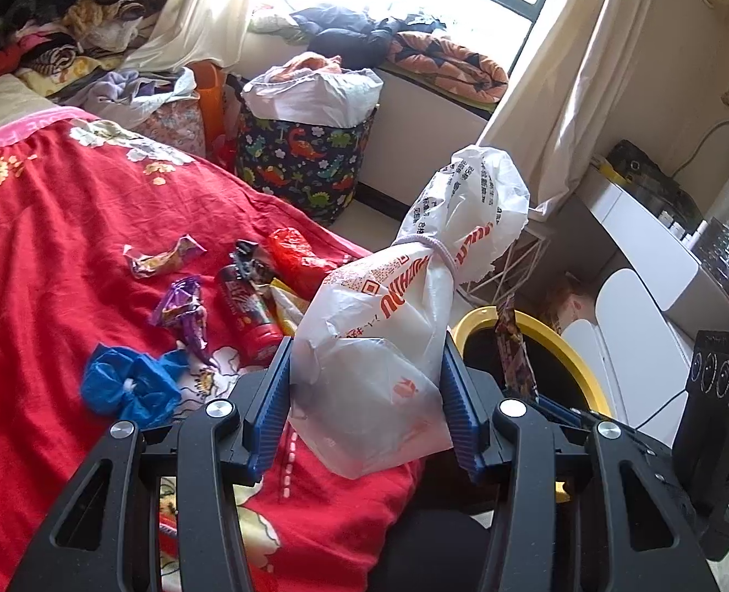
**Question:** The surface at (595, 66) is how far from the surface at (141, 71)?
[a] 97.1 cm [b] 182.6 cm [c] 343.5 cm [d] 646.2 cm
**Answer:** [b]

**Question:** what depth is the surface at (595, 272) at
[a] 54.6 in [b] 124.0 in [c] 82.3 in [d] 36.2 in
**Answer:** [a]

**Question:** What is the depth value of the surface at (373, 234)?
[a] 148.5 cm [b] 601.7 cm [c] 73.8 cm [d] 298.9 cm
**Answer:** [a]

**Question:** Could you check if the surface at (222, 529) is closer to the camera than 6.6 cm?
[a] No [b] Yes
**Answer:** [b]

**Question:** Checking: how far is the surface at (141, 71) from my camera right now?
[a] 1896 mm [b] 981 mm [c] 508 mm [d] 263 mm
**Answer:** [b]

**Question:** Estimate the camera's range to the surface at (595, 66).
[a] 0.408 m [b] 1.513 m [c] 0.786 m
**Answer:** [c]

